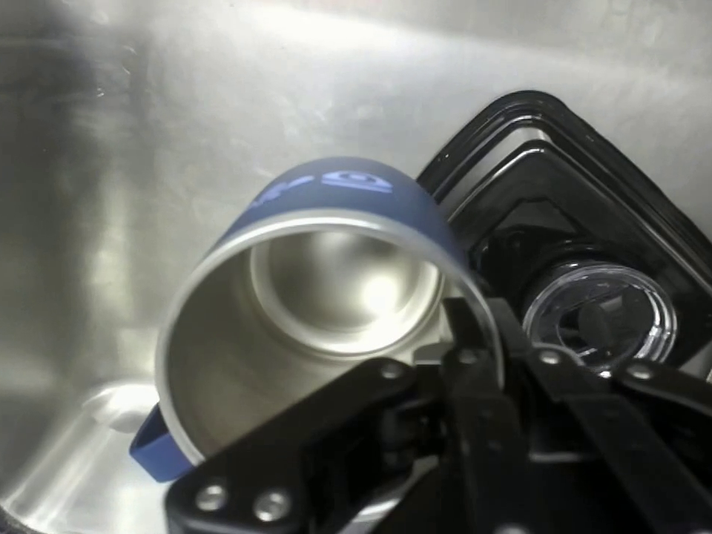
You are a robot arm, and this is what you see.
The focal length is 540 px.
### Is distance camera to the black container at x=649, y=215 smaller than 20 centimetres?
no

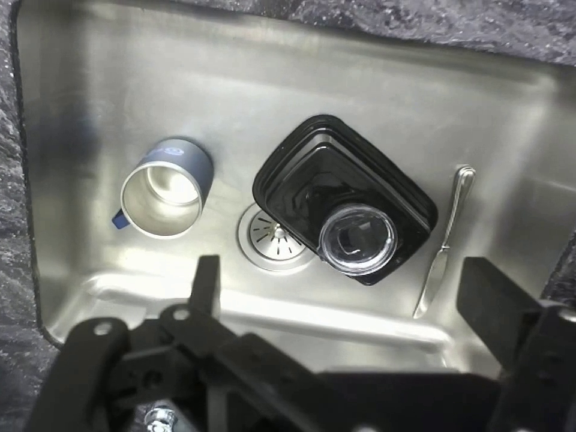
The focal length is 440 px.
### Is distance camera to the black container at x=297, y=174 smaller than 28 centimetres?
no

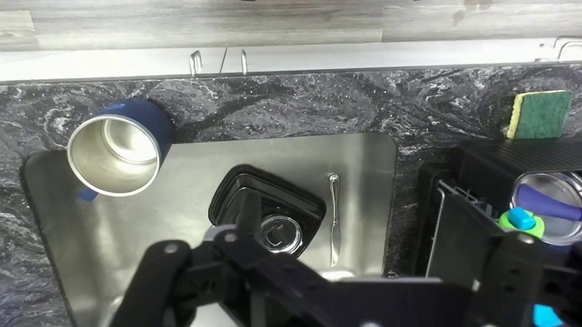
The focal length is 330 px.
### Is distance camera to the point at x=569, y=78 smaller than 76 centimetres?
yes

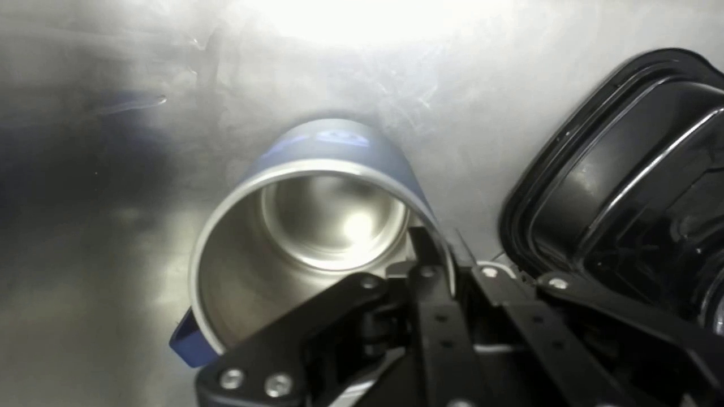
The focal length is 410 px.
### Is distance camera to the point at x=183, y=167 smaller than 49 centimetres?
yes

